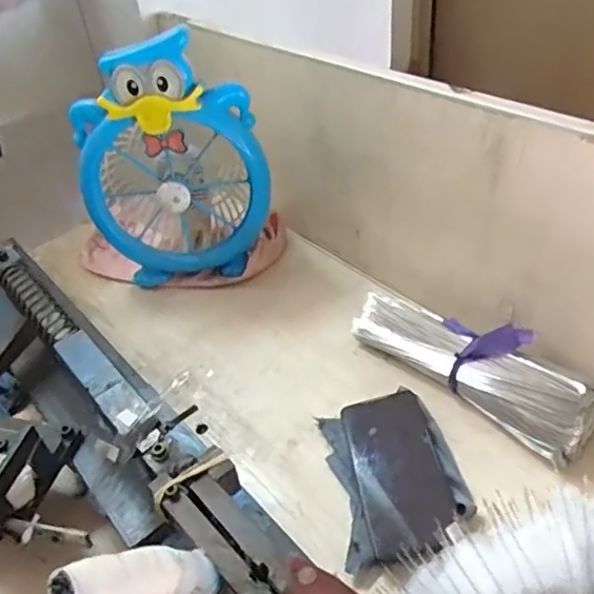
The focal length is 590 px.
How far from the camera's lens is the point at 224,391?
2.140 feet

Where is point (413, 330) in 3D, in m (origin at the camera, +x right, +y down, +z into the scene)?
(0.123, 0.035, 0.627)

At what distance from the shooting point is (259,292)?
0.780 m

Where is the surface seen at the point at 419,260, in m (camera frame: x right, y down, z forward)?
(0.146, -0.043, 0.704)

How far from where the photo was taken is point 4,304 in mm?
803

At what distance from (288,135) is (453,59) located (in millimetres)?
1465

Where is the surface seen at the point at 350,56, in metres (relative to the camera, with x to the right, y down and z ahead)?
(0.107, -0.483, 1.191)

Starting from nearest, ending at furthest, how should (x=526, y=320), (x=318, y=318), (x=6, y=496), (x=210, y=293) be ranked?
(x=6, y=496) → (x=526, y=320) → (x=318, y=318) → (x=210, y=293)

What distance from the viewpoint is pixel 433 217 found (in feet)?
2.184

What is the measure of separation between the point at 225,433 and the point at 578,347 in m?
0.364

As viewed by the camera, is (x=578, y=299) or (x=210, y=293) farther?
(x=210, y=293)

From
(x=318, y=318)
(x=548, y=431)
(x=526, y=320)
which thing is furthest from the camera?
(x=318, y=318)

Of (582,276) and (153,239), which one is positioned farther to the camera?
(153,239)

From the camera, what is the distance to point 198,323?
0.759 m

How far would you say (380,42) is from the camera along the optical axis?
3.894 ft

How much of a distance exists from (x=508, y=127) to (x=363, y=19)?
75.1 centimetres

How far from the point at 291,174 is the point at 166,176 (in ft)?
0.571

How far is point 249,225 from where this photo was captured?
30.28 inches

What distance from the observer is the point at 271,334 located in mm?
718

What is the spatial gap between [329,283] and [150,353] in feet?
0.764

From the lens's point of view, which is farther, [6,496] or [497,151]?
[497,151]

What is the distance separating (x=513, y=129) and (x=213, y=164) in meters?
0.458

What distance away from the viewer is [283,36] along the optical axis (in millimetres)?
1118
